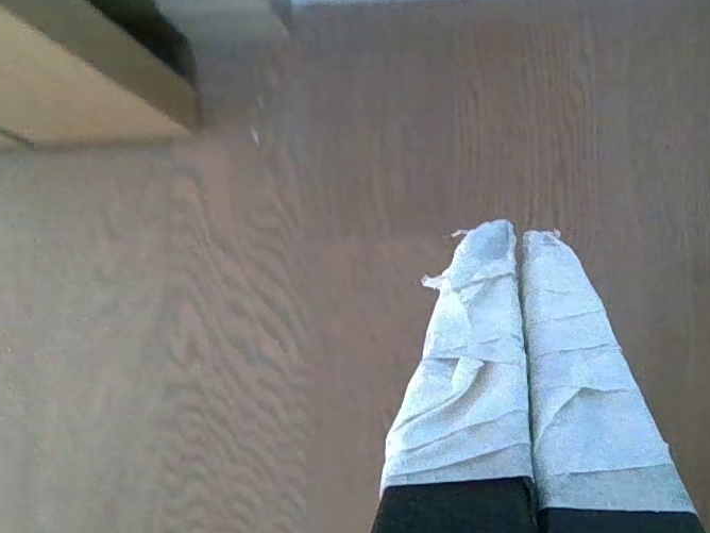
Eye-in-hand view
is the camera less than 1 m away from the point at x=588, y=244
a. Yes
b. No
a

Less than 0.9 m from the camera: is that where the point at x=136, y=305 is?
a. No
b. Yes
b

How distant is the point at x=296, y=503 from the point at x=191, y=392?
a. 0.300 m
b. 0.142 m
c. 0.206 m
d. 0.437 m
b

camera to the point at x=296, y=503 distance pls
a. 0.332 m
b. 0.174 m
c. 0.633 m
c

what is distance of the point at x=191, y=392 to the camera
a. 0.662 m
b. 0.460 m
a

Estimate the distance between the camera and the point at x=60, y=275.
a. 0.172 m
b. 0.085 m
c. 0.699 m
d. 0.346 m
c

